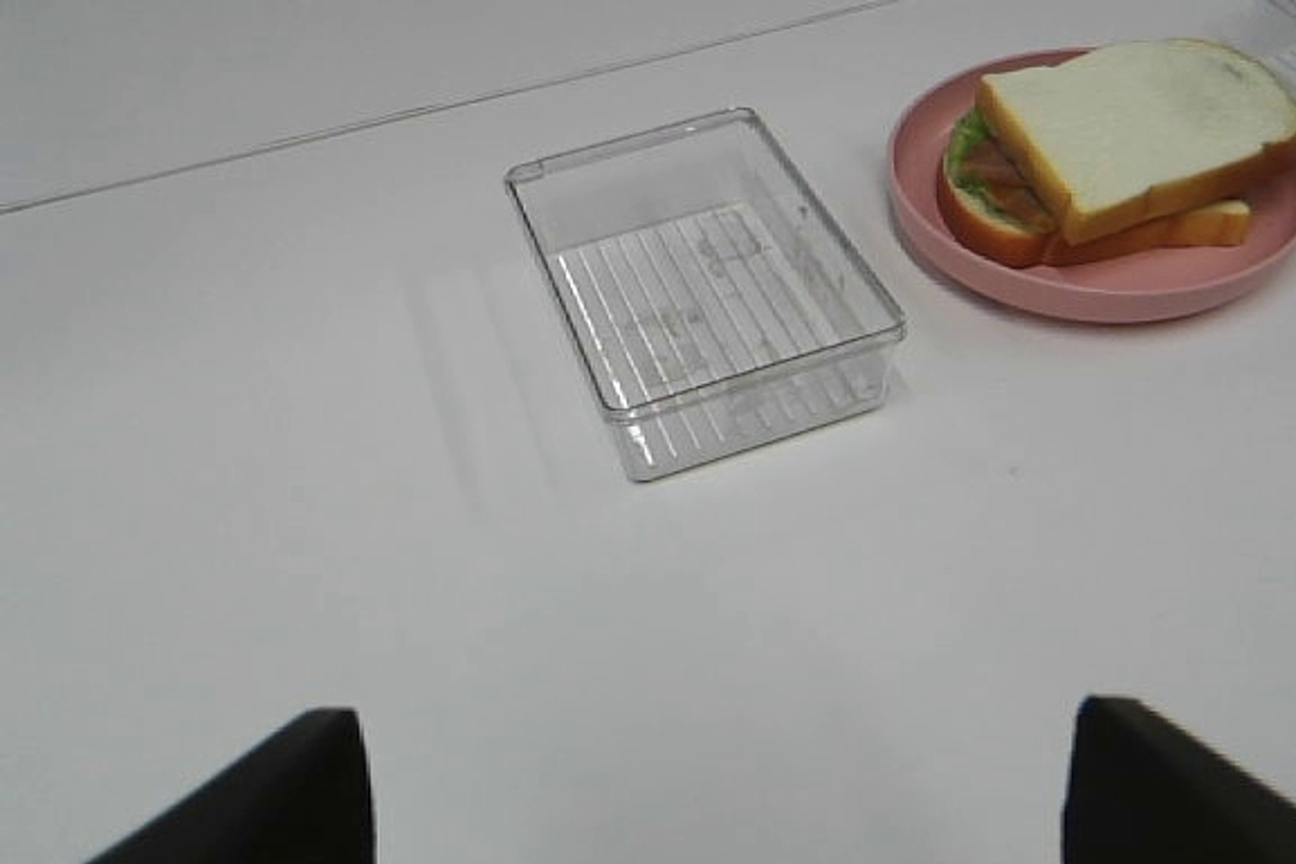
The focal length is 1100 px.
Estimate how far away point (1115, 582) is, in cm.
42.6
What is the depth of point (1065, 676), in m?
0.401
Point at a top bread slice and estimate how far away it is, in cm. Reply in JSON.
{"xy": [1135, 133], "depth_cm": 53.3}
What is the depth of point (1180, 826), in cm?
9.6
